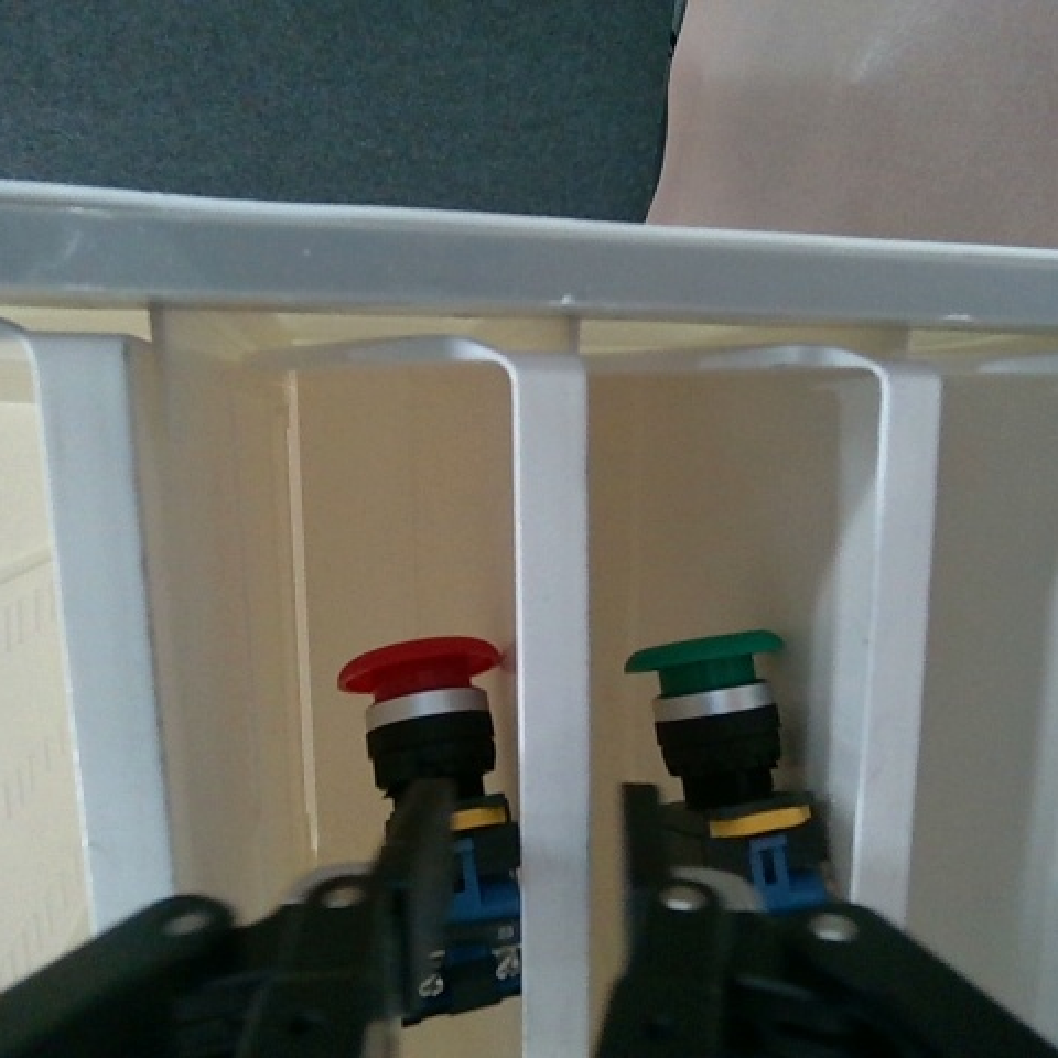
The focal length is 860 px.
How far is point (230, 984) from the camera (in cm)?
10.7
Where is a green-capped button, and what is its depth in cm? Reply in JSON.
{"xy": [713, 662], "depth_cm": 19.4}
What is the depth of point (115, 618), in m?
0.12
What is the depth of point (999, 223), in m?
0.25
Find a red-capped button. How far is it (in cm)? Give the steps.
Position in the image: (437, 662)
Opposite edges: (337, 681), (498, 653)
Size in the image = sqrt((498 - 337)^2 + (681 - 653)^2) = 163 px
Actual size: about 3.9 cm
Depth = focal length * actual size / size in the image = 860 * 3.9 / 163 = 20.6 cm
